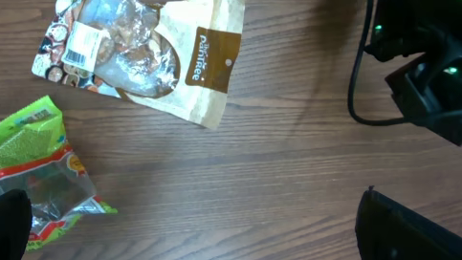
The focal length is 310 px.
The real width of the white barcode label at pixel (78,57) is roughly 35 mm.
